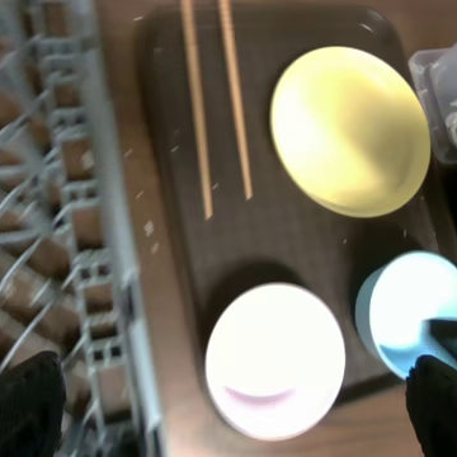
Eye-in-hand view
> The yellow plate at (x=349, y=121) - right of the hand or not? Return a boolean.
True
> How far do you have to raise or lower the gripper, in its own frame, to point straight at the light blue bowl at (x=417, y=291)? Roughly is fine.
The gripper's vertical error to the light blue bowl at (x=417, y=291), expressed in its own frame, is 0.17m down.
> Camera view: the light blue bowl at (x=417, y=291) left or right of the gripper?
The light blue bowl at (x=417, y=291)? right.
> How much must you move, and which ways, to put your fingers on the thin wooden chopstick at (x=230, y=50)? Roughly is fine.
Move the gripper 0.01m left, 0.05m up and 0.39m forward.
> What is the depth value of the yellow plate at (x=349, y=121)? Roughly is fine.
Close to 0.45m.
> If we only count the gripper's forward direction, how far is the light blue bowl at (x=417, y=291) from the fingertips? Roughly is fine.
0.28m or so.
